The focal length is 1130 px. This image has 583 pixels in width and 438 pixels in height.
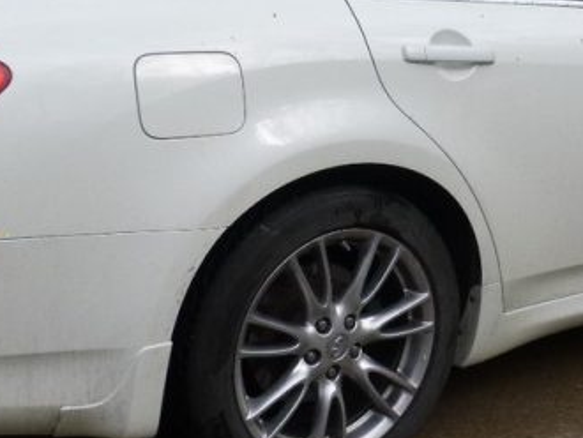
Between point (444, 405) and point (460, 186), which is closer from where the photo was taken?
point (460, 186)

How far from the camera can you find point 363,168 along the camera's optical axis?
8.49 feet

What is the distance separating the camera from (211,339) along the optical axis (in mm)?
2437

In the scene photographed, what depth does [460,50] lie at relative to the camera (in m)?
2.70

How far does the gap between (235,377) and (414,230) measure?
553 mm

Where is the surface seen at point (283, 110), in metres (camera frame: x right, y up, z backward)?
(-0.02, 0.24, -2.43)

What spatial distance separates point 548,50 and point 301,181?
2.71 ft

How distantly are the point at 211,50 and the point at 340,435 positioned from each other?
100 centimetres

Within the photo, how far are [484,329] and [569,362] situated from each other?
797 millimetres

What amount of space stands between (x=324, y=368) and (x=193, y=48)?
83cm

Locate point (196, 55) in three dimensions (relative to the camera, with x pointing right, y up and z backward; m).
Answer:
(-0.20, 0.34, -2.36)

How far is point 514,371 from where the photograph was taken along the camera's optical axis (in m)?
3.56

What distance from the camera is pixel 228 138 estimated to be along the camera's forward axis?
7.74 feet

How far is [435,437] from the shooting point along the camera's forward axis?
10.2 feet

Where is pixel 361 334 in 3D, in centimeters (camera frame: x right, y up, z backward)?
(17, -27, -269)

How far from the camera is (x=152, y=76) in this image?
2298 mm

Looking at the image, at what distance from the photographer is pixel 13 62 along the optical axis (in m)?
2.21

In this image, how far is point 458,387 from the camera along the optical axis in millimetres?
3447

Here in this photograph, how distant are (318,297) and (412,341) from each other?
306 mm

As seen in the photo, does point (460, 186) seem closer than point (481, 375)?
Yes
